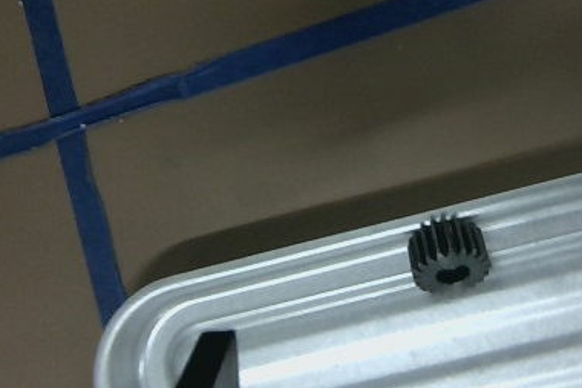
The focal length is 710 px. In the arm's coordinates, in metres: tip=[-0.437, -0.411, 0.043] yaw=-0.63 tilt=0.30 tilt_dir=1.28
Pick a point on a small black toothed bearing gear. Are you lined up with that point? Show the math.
Small black toothed bearing gear: pixel (447, 252)
Going straight down, the gripper lands at: (420, 327)
Gap right in the picture ≈ 0.009 m
Gap up in the picture ≈ 0.022 m
Picture right, in the arm's axes = (cos(yaw), sin(yaw)) = (cos(-0.63), sin(-0.63)) = (0.808, -0.589)
Picture up, in the arm's axes = (-sin(yaw), cos(yaw)) = (0.589, 0.808)
Move = gap right × picture right + gap up × picture up = 0.009 × (0.808, -0.589) + 0.022 × (0.589, 0.808) = (0.020, 0.012) m
Target = tip + move = (-0.437, -0.411) + (0.020, 0.012) = (-0.417, -0.399) m
Distance to move = √(0.020² + 0.012²) = 0.023 m
Lined up (within 0.02 m)? 0.023 ≥ 0.02, so no
